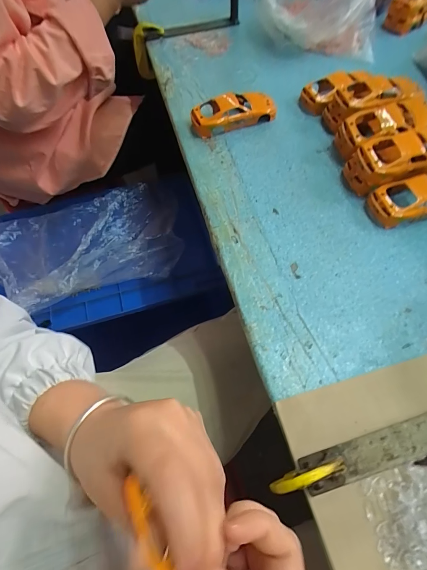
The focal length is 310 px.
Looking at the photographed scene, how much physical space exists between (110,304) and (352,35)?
668 millimetres

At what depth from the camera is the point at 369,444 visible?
0.27 meters

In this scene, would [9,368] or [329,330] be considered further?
[329,330]

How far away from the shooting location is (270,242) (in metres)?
0.38

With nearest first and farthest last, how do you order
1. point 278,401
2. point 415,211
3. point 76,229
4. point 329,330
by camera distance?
point 278,401
point 329,330
point 415,211
point 76,229

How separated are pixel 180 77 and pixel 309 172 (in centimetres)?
28.9

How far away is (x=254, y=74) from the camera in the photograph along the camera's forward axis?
55.2cm

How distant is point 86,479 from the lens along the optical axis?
0.635 ft

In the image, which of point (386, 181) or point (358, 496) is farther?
point (386, 181)

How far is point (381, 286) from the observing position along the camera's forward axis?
35.1 cm

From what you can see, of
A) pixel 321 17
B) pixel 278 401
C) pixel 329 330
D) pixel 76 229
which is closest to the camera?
pixel 278 401

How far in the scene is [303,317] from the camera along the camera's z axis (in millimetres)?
331

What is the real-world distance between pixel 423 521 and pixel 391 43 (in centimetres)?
81.0

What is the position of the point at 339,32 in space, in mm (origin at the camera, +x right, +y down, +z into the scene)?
(224, -448, 552)

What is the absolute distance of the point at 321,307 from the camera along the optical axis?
1.110 ft

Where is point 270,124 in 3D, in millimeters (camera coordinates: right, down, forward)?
(88, -248, 481)

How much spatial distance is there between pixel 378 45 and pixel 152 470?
0.84 meters

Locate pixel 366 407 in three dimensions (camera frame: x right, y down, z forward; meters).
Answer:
(0.142, 0.114, 0.289)

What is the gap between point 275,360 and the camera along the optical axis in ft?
1.02

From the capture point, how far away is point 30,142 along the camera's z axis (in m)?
0.56

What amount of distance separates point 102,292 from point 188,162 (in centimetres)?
31.2
